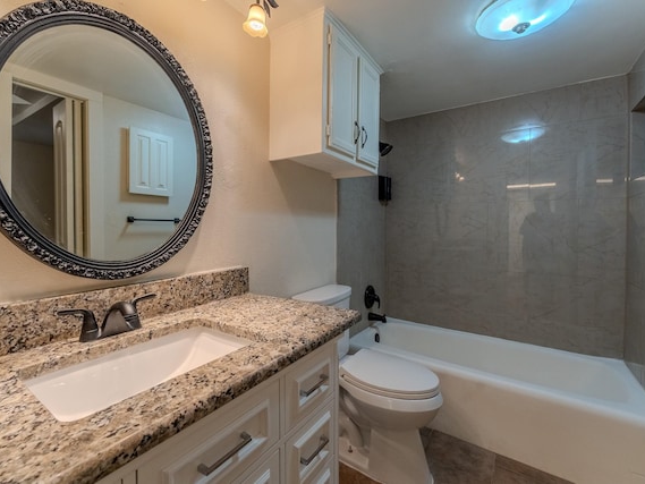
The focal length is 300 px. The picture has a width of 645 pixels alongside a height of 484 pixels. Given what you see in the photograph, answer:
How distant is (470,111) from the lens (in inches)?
91.9

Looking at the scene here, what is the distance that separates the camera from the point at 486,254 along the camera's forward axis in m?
2.30

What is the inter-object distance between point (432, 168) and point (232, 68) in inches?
70.9

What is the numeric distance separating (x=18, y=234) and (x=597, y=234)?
9.24 ft

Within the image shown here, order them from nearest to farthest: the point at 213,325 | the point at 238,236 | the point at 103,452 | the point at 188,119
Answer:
the point at 103,452, the point at 213,325, the point at 188,119, the point at 238,236

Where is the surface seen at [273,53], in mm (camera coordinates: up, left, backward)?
(908, 237, -1422)

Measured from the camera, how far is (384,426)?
1394 millimetres

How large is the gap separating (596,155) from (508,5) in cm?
133

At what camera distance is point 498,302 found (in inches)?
89.3

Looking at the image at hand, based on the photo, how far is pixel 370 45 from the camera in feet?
5.10

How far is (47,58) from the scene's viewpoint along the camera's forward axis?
764mm

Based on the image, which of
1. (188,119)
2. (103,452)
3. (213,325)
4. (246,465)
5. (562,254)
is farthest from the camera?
(562,254)

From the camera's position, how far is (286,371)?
2.40 ft

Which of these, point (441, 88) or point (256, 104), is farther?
point (441, 88)

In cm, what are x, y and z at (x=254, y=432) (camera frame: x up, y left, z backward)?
(-43, 15, -67)

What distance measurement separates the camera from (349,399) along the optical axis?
1524mm

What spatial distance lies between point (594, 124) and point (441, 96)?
964 mm

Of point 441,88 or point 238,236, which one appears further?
point 441,88

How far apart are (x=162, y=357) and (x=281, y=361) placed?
0.41 m

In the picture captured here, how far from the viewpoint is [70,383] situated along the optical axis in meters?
0.67

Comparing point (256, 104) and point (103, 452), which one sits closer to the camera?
point (103, 452)

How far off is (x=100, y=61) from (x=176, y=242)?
22.9 inches

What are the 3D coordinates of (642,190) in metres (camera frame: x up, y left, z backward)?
(0.28, -1.73, -1.65)
